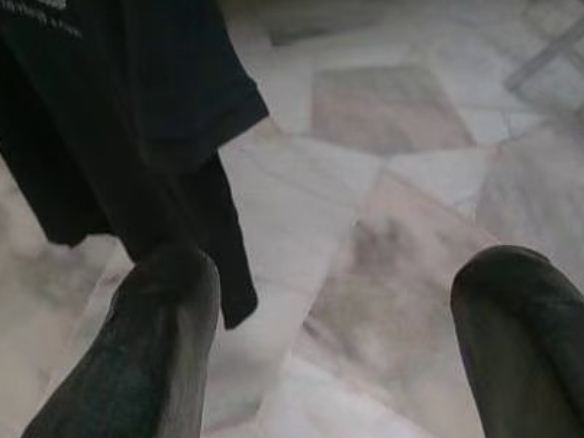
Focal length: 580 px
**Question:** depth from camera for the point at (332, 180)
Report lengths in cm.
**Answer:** Approximately 97.8 centimetres.

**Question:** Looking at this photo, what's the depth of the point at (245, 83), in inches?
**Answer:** 13.7 inches.

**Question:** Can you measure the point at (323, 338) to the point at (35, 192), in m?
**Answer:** Straight line: 0.414 metres.

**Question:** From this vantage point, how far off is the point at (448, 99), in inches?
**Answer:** Its depth is about 42.6 inches.

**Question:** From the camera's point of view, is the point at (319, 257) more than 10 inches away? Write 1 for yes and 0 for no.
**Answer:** 1

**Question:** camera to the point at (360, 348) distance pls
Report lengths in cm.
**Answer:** Somewhere near 78.1 centimetres.

